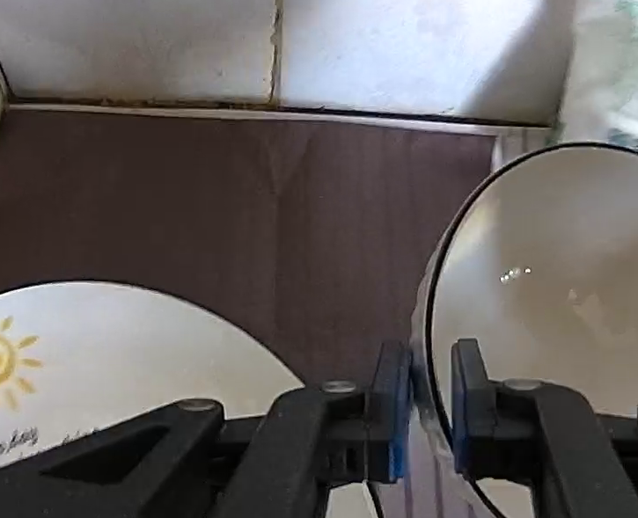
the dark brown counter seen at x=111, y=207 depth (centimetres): 30.3
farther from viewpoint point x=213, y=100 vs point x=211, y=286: point x=213, y=100
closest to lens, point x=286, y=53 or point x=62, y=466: point x=62, y=466
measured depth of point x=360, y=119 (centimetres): 33.8
